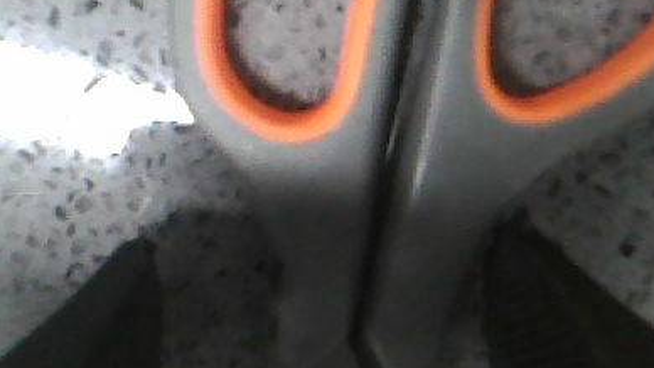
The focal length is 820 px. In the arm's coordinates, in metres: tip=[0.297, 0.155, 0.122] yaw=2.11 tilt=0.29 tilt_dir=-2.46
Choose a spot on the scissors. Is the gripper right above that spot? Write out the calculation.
Scissors: at (380, 196)
Where the gripper would land: (333, 293)
Error right in the picture ≈ 0.007 m
Error up in the picture ≈ 0.013 m
Picture right, in the arm's axes = (cos(yaw), sin(yaw)) = (cos(2.11), sin(2.11)) = (-0.513, 0.858)
Picture up, in the arm's axes = (-sin(yaw), cos(yaw)) = (-0.858, -0.513)
Move = error right × picture right + error up × picture up = 0.007 × (-0.513, 0.858) + 0.013 × (-0.858, -0.513) = (-0.015, -0.001) m
New position = tip + move = (0.297, 0.155) + (-0.015, -0.001) = (0.282, 0.154) m
Distance to move = √((-0.015)² + (-0.001)²) = 0.015 m
Lined up (within 0.02 m)? 0.015 < 0.02, so yes
